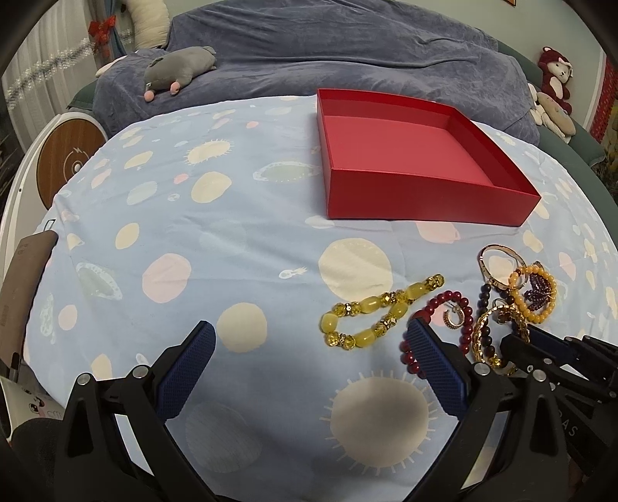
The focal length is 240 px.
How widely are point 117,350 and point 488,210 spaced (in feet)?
1.103

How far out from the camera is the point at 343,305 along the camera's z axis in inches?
5.89

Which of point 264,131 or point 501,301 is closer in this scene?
point 501,301

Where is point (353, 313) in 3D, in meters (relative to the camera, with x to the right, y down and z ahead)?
(0.028, 0.040, 0.148)

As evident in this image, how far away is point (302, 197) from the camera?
0.213 meters

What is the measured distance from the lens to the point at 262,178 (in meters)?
0.231

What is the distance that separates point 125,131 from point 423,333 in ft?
2.160

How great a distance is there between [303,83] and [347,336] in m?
0.876

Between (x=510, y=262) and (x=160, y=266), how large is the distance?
318mm

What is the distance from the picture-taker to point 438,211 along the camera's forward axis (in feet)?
0.614

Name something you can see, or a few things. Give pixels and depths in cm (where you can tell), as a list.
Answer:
- yellow crystal bracelet (379, 313)
- dark red bead bracelet (456, 309)
- grey plush toy (178, 70): 66.3 cm
- grey-blue cover (348, 46)

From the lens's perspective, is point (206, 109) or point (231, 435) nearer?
point (231, 435)

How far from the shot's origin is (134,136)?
0.355 metres

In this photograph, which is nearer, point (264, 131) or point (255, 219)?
point (255, 219)

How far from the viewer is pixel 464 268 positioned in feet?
0.551

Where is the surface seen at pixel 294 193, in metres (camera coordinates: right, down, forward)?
(-0.014, -0.054, 0.217)

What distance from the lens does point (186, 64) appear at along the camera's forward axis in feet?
2.224

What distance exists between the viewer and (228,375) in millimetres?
123
